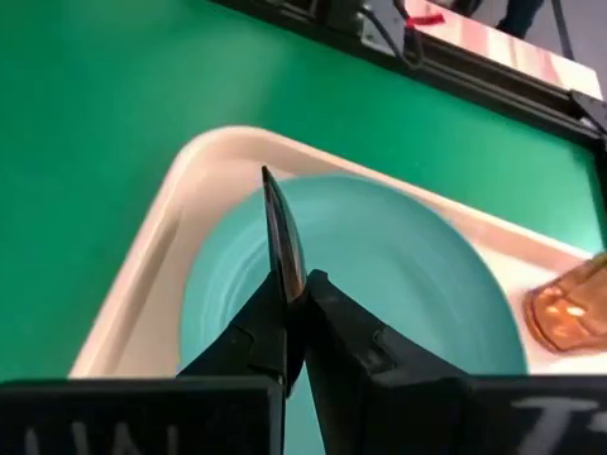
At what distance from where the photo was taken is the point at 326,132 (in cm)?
41.1

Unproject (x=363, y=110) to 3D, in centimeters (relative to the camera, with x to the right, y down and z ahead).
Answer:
(6.3, -12.5, 44.4)

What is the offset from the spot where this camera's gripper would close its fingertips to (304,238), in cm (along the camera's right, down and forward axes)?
(-0.1, -1.0, 21.8)

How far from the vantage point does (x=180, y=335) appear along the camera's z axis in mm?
249

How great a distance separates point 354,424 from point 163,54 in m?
0.415

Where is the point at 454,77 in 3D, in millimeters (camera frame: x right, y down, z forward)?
(177, -177, 499)

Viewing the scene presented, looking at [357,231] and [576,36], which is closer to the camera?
[357,231]

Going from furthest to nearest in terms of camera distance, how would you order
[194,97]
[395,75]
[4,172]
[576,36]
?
[576,36] > [395,75] > [194,97] > [4,172]

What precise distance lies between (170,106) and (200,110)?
2.8 cm

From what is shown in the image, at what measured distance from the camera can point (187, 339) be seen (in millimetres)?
252

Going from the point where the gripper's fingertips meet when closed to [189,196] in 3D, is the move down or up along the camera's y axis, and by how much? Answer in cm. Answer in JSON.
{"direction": "up", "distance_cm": 4.4}

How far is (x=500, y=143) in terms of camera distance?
48.7cm

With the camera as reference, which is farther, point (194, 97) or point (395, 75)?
point (395, 75)

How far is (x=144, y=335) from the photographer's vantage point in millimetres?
269

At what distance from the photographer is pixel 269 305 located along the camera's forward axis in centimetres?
8.3

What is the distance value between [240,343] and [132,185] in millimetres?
287

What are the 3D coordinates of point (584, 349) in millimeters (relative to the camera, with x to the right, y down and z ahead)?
(225, 98, 348)

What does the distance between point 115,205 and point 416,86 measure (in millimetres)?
365

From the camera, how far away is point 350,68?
47.1 centimetres

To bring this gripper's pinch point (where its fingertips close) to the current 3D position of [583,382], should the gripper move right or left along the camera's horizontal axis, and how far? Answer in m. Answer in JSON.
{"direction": "right", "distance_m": 0.025}

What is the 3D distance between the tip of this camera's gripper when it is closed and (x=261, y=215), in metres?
0.205

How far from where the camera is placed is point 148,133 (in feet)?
1.137

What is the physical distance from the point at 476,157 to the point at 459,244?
159mm

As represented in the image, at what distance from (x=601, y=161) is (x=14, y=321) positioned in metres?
0.624

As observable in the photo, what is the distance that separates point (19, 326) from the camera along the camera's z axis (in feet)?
0.813

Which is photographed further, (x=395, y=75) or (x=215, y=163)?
(x=395, y=75)

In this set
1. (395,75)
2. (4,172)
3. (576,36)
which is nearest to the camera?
(4,172)
